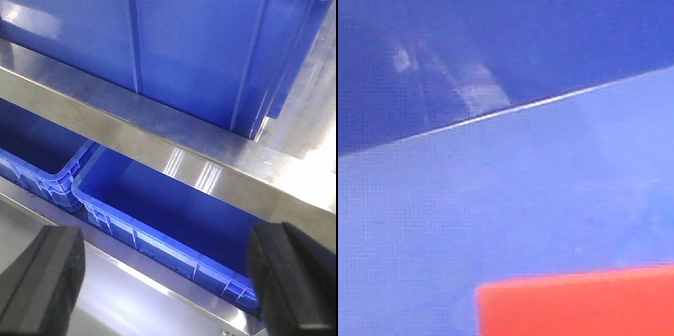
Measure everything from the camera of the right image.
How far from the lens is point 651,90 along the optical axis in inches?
20.08

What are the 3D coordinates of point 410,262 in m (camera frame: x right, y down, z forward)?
(-0.051, 0.052, 0.426)

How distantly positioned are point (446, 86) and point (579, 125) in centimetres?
8.7

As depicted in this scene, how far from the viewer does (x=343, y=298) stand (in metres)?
0.413

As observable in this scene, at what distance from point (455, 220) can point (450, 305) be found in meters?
0.057

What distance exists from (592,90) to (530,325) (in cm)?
41.7

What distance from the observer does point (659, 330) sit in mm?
101

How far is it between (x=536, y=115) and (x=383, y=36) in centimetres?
11.4

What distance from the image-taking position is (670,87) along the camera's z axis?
0.512 m

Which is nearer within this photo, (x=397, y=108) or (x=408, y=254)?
(x=408, y=254)

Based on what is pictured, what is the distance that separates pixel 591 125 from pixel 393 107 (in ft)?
0.402

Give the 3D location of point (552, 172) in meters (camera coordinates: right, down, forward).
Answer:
(0.028, 0.003, 0.465)

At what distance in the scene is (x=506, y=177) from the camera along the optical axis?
18.26 inches

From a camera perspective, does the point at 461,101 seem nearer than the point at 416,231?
No

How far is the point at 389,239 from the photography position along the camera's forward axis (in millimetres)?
437

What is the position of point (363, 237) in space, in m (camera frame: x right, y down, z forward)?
(-0.078, 0.039, 0.439)

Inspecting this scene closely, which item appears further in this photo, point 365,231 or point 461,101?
point 461,101

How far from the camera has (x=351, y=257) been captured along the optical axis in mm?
430

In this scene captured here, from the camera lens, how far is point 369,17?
0.422 meters

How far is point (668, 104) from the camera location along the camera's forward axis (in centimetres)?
50.1
